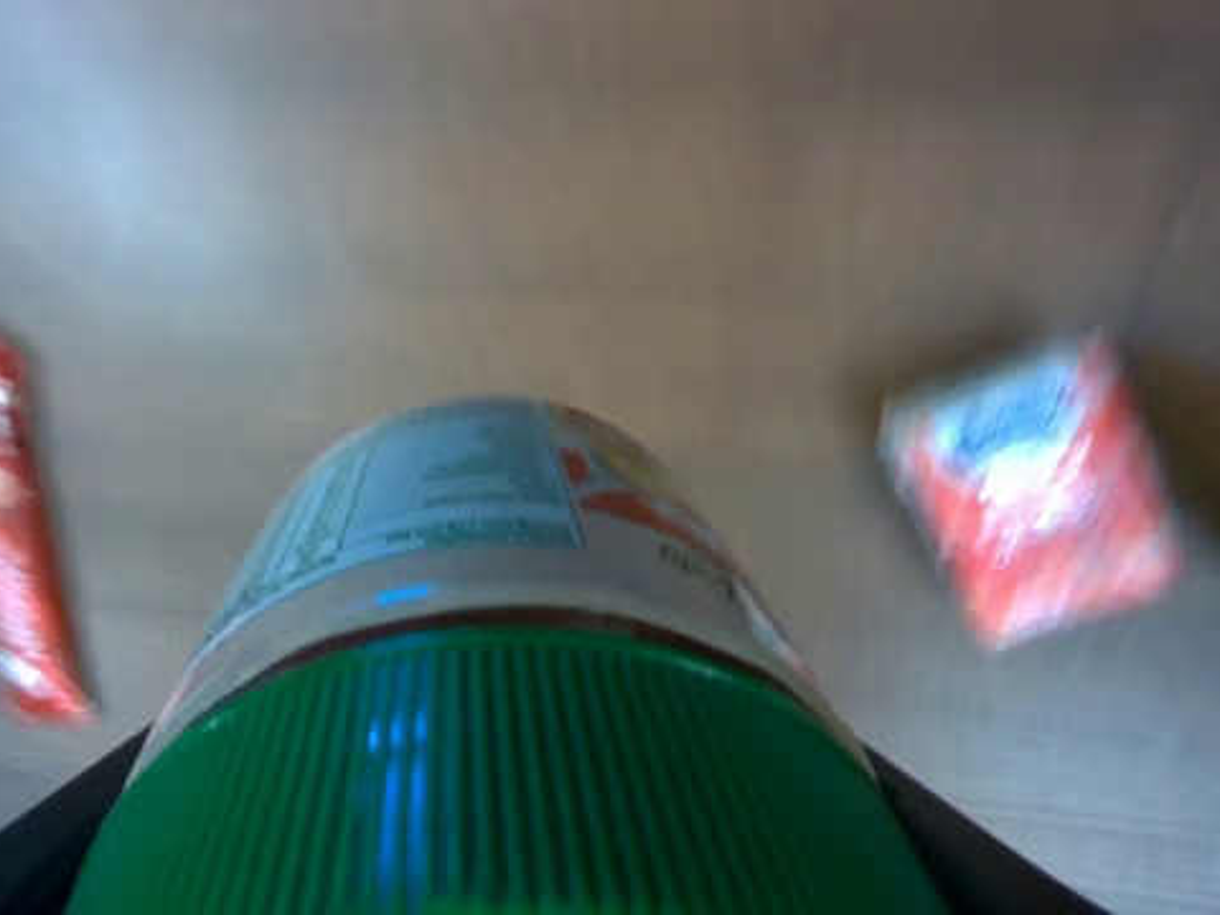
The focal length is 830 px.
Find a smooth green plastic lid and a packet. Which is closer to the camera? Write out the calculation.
Smooth green plastic lid: at (466, 771), depth ~ 5.7 cm
Packet: at (1012, 448), depth ~ 22.9 cm
Compare the depths: 5.7 < 22.9
Closer to the camera: smooth green plastic lid
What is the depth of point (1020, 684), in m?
0.273
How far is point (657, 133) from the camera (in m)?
0.247
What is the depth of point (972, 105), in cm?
23.1
